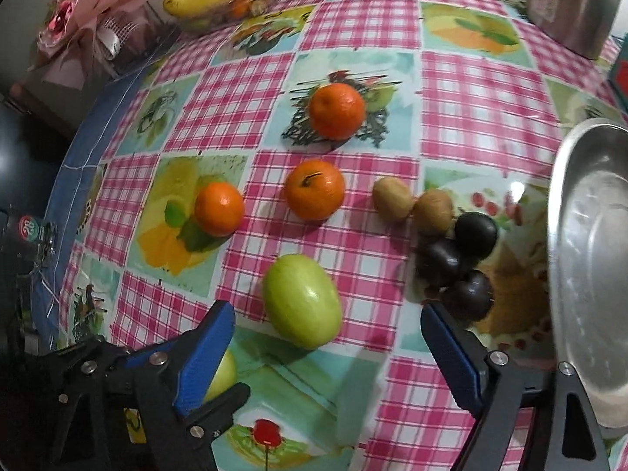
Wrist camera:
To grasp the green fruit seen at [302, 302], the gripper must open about 0.04m.
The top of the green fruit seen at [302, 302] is 0.04m above the tabletop.
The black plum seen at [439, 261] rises 0.02m from the tabletop.
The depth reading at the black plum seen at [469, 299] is 0.12m.
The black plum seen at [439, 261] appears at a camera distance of 0.13m.
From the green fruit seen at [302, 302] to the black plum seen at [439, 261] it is 0.07m.
